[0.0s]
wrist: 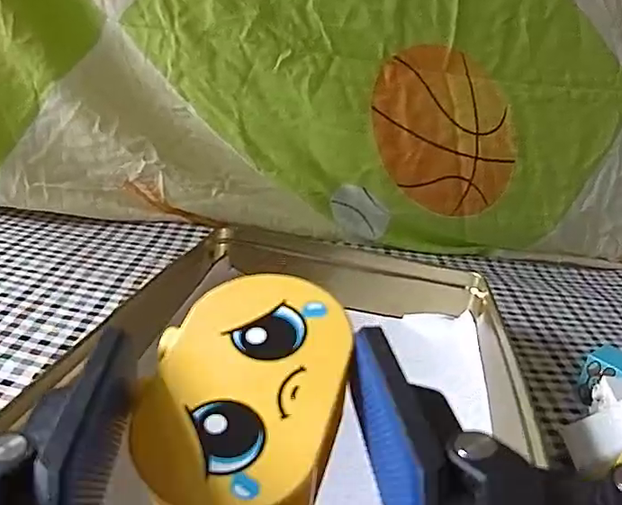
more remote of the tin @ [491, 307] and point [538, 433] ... the tin @ [491, 307]
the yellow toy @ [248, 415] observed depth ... 10.1 centimetres
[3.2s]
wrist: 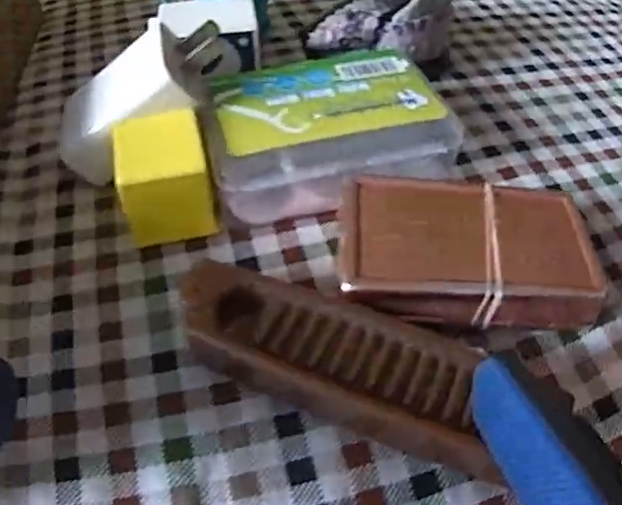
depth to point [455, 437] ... 11.3 centimetres
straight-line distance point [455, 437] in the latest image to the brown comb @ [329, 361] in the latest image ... 3.4 centimetres
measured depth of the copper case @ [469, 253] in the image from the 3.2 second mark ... 14.0 centimetres
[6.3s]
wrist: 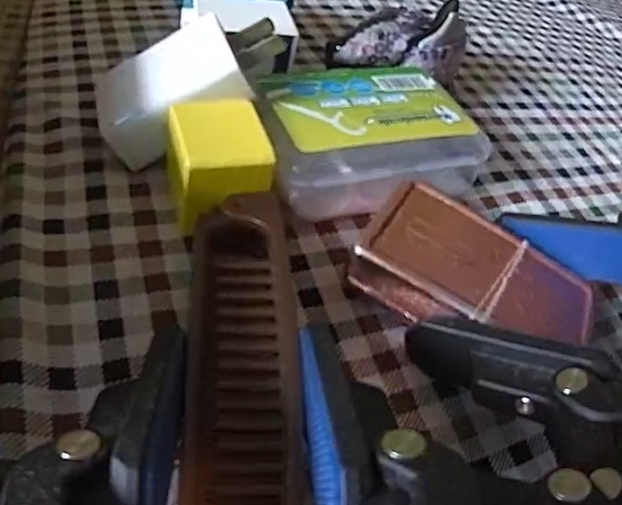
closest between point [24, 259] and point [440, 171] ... point [24, 259]
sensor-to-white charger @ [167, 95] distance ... 15.3 centimetres
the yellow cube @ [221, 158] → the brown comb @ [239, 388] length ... 6.0 centimetres
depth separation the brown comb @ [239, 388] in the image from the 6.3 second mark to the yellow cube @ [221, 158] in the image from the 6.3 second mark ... 2.7 centimetres
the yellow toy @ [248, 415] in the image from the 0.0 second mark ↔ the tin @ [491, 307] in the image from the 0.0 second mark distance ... 25.8 centimetres
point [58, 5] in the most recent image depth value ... 23.7 centimetres
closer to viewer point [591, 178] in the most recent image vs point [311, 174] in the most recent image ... point [311, 174] in the most recent image
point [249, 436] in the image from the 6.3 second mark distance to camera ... 10.8 centimetres
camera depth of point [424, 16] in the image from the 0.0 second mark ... 45.8 centimetres
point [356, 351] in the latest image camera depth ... 14.4 centimetres
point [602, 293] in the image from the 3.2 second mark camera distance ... 13.2 centimetres
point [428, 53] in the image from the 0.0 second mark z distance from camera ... 47.1 centimetres
